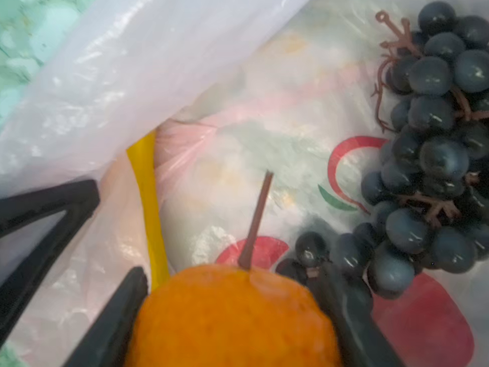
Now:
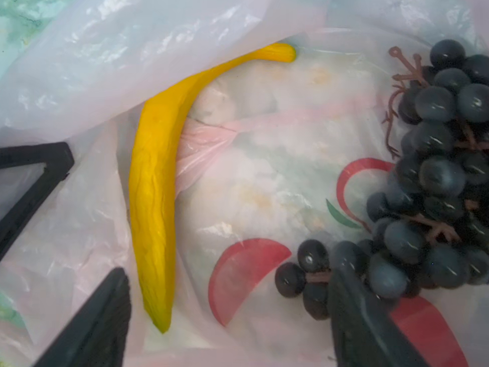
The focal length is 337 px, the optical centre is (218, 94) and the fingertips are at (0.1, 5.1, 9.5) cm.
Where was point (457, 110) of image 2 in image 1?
[454, 81]
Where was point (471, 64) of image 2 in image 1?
[463, 26]
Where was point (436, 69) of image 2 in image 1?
[426, 34]
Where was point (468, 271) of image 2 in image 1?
[475, 252]
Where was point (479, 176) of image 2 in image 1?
[480, 150]
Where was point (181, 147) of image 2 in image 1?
[158, 152]
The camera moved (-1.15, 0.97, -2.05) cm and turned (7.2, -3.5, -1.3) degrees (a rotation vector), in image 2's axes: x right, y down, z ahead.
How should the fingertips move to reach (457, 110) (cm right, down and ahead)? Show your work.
Same point in image 1: (454, 81)
Lens distortion: small, but non-square pixels can throw off triangulation
Depth by eye: about 17.6 cm
Right of the camera = (x - centre x) * depth / focal length = (457 - 218) * 17.6 / 337 = 12.5 cm
Down from the camera = (y - centre y) * depth / focal length = (110 - 94) * 17.6 / 337 = 0.8 cm
Offset = (right, down, depth) - fingertips = (12.5, 0.8, 17.6) - (0.1, 5.1, 9.5) = (12.4, -4.3, 8.1) cm
Would the fingertips close on that exact spot? no
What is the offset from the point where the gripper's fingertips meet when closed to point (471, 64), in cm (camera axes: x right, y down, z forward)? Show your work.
Same point in image 1: (463, 26)
Lens distortion: small, but non-square pixels can throw off triangulation
Depth by eye: about 18.8 cm
Right of the camera = (x - centre x) * depth / focal length = (471 - 218) * 18.8 / 337 = 14.1 cm
Down from the camera = (y - centre y) * depth / focal length = (64 - 94) * 18.8 / 337 = -1.7 cm
Offset = (right, down, depth) - fingertips = (14.1, -1.7, 18.8) - (0.1, 5.1, 9.5) = (14.0, -6.8, 9.3) cm
Would the fingertips close on that exact spot? no
